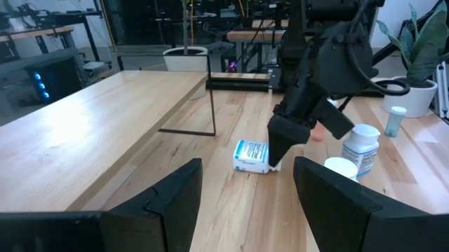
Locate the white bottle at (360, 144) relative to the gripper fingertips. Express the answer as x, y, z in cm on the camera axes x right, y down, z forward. (20.1, 0.6, 24.6)
